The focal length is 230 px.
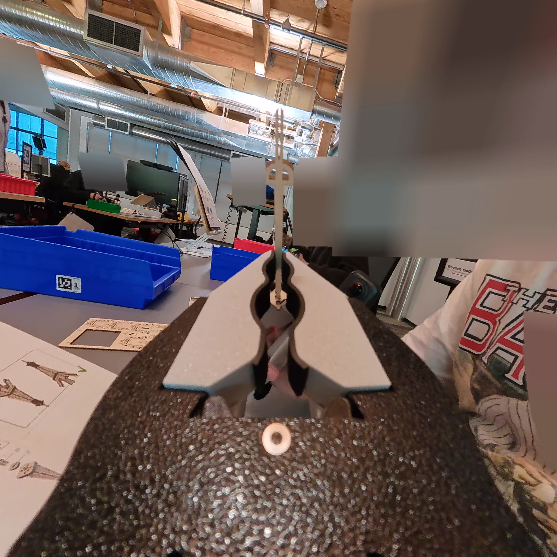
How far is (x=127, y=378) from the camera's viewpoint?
0.216ft

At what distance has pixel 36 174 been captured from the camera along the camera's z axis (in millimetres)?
3649

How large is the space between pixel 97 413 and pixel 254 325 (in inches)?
1.86

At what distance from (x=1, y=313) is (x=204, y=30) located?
476.3 centimetres

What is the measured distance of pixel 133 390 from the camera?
6.3 cm

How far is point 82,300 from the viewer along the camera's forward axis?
0.45 meters

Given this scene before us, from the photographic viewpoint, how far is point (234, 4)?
280.5 cm

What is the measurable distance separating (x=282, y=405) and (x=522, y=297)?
0.939ft

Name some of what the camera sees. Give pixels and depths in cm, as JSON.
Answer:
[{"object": "punched-out wooden sheet", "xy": [114, 334], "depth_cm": 36.3}, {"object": "white shirt", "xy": [497, 316], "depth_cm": 26.0}, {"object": "thin wooden spire", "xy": [279, 193], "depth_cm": 10.5}, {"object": "illustrated instruction page", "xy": [45, 392], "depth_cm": 20.6}]

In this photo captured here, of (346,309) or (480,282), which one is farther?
(480,282)

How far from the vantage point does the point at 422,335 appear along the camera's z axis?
37.5 centimetres

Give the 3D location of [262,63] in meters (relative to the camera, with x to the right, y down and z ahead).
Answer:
(-0.219, -2.930, 3.183)

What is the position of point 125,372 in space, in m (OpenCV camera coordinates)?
(-0.044, 0.027, 0.068)

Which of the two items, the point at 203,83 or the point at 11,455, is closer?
the point at 11,455

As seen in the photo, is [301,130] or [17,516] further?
[301,130]

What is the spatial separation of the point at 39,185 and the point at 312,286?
4791 millimetres

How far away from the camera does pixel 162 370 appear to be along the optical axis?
0.223 feet

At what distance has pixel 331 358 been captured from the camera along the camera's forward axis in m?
0.07
